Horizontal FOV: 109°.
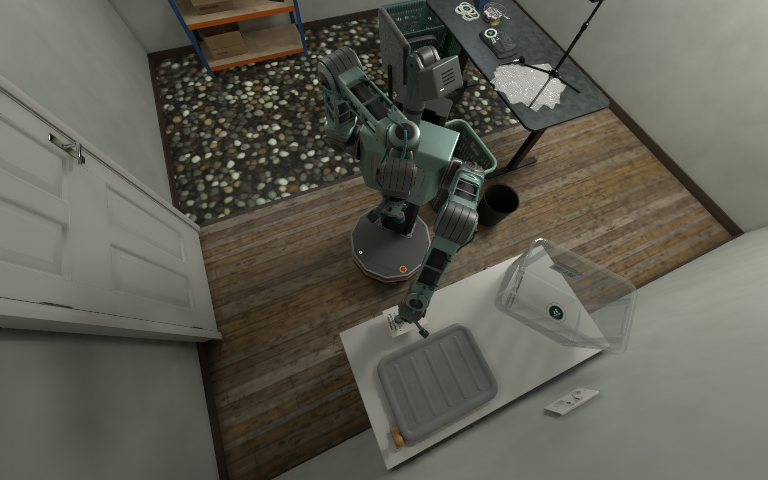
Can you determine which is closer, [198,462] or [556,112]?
[198,462]

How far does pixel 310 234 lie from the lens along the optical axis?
7.097 ft

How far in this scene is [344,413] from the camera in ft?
5.621

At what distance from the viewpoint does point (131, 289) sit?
4.089 ft

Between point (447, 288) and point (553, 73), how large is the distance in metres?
1.587

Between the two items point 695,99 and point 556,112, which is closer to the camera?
point 556,112

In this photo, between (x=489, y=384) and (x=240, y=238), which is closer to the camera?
(x=489, y=384)

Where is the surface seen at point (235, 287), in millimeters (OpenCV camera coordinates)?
(-1065, 341, 1975)

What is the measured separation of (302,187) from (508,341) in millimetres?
1901

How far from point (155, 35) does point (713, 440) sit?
4.207 m

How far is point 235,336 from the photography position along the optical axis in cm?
185.0

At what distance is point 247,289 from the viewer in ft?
6.477

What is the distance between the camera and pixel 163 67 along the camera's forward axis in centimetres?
277.8

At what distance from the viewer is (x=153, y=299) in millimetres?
1369

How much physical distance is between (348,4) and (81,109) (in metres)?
2.766

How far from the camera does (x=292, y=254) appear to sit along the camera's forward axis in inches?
82.38

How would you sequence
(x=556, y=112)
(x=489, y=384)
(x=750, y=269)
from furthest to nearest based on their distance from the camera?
(x=556, y=112), (x=750, y=269), (x=489, y=384)

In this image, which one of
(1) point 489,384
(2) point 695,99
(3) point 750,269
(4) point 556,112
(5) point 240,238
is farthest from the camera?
(2) point 695,99

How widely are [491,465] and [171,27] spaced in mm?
3988

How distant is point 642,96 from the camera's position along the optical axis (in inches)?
102.48

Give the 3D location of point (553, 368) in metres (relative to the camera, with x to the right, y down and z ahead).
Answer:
(0.666, 0.505, 1.083)

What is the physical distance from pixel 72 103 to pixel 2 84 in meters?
0.597

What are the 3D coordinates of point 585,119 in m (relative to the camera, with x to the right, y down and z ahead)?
(2.054, -1.228, 2.809)
